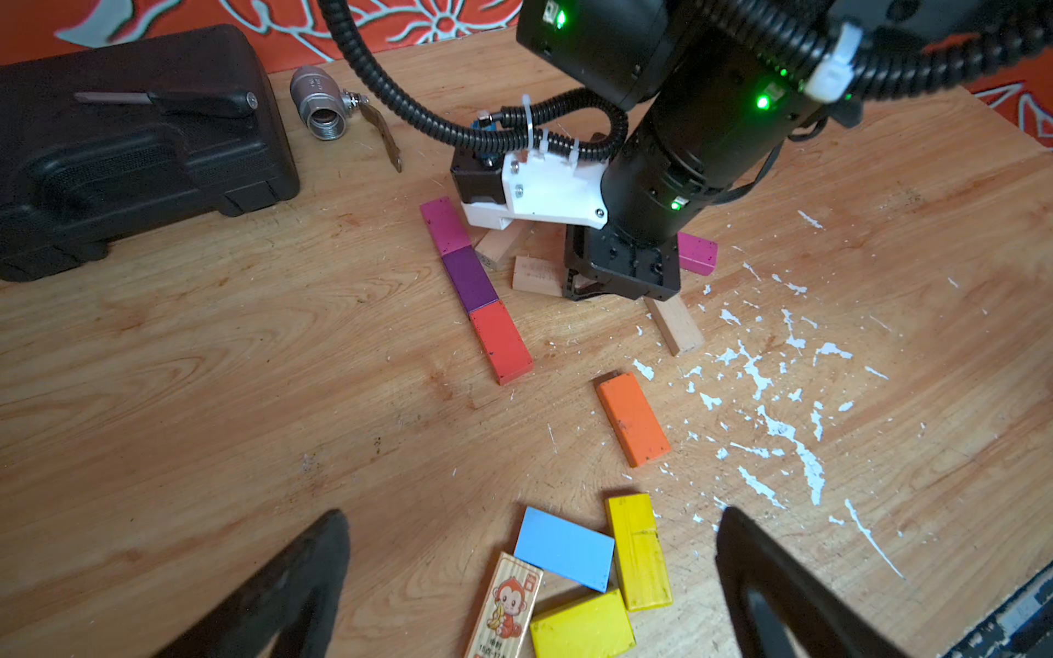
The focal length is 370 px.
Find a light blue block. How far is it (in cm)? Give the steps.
Location: (564, 547)
Endpoints: (519, 532), (611, 566)
Apparent size = sqrt((611 - 519)^2 + (566 - 532)^2) = 98 px
Real size: about 6.1 cm
Distance from the camera = focal length * real size / apparent size = 370 * 6.1 / 98 = 23.0 cm
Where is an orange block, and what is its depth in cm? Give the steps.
Location: (632, 418)
Endpoints: (611, 425), (650, 406)
Apparent size = sqrt((650 - 611)^2 + (425 - 406)^2) = 43 px
Real size: about 3.3 cm
Distance from the camera = focal length * real size / apparent size = 370 * 3.3 / 43 = 28.4 cm
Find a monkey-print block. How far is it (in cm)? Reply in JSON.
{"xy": [505, 606], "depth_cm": 22.0}
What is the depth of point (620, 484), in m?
0.27
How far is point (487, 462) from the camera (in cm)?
26.6
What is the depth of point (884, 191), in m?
0.41
